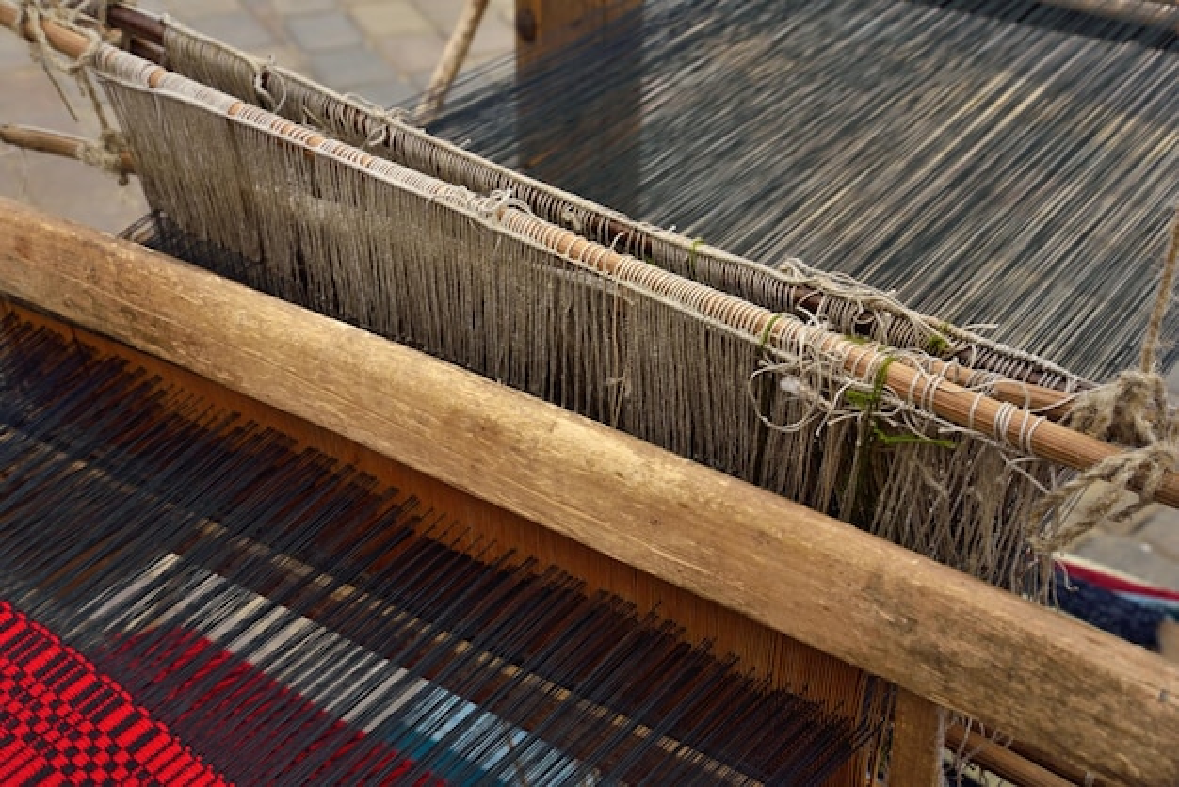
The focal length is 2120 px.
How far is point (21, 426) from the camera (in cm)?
126.5
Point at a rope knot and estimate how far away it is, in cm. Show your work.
Pixel: (1125, 411)
Endpoints: (1068, 417), (1170, 407)
Size in pixels = √((1170 − 1068)² + (417 − 407)²) = 102 px
True size ≈ 5.0 cm
Depth = focal length × true size / size in pixels = 2120 × 5.0 / 102 = 103.9 cm
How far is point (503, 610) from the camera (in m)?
1.190
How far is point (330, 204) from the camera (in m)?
1.212
